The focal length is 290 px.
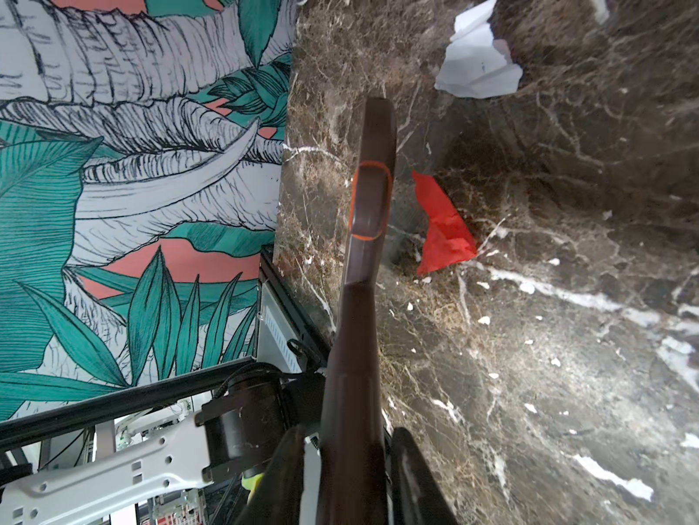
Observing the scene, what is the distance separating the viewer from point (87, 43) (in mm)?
346

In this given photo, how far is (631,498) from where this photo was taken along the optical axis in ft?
0.47

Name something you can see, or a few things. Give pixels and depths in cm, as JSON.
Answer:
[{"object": "matching brush", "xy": [358, 318], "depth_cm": 12.4}, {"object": "red scrap", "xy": [444, 227], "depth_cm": 22.0}, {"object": "white scrap", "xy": [479, 68], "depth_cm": 19.5}]

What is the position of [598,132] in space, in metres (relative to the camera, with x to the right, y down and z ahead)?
(0.121, -0.059, 0.148)

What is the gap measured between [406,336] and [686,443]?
0.17 meters

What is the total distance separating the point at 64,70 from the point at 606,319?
1.813 ft

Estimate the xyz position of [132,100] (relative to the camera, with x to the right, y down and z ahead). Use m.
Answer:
(-0.285, -0.197, 0.388)

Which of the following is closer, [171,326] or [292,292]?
[292,292]

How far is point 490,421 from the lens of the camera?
20.4cm

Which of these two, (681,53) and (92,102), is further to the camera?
(92,102)

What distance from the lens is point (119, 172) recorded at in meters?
0.41

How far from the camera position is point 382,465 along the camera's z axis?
0.07 meters

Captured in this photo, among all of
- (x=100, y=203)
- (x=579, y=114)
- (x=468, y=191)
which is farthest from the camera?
(x=100, y=203)

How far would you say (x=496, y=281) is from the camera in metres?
0.20

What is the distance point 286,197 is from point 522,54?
35.6 cm

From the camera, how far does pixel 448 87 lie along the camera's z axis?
215 millimetres

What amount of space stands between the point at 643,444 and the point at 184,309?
620 mm

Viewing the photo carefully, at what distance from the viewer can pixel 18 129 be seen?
0.34 m
